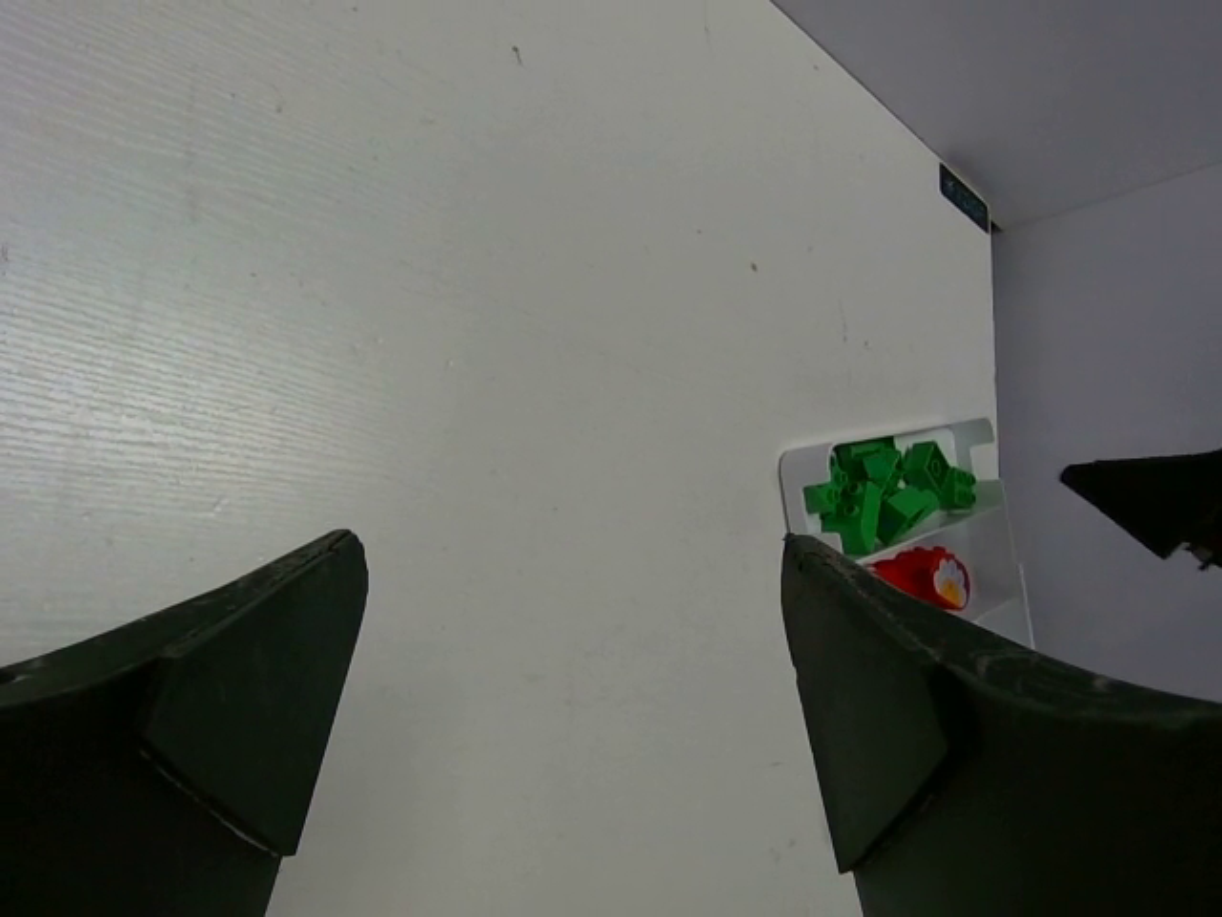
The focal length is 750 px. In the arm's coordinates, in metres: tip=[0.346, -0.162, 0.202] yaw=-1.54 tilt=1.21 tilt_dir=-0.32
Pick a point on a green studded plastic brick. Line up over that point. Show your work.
Green studded plastic brick: at (909, 505)
Spot straight below the gripper: (258, 576)
Error right in the image: about 0.420 m
Error up in the image: about 0.060 m
Image right, in the arm's axes = (cos(yaw), sin(yaw)) = (cos(-1.54), sin(-1.54)) = (0.031, -1.000)
Image up, in the arm's axes = (-sin(yaw), cos(yaw)) = (1.000, 0.031)
Move = error right * image right + error up * image up = 0.420 * (0.031, -1.000) + 0.060 * (1.000, 0.031) = (0.073, -0.418) m
Target = tip + move = (0.346, -0.162) + (0.073, -0.418) = (0.419, -0.580) m
Distance to move = sqrt(0.073^2 + (-0.418)^2) = 0.424 m
Lined up before the move (within 0.02 m)? 0.424 >= 0.02, so no
